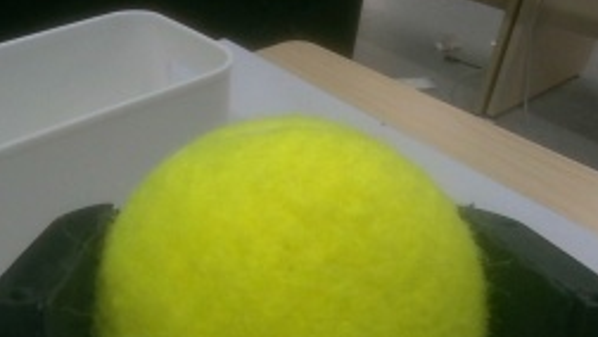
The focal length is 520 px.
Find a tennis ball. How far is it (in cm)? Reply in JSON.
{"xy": [293, 304], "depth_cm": 6.0}
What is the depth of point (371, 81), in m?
0.49
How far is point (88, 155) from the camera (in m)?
0.21
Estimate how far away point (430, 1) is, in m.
2.53
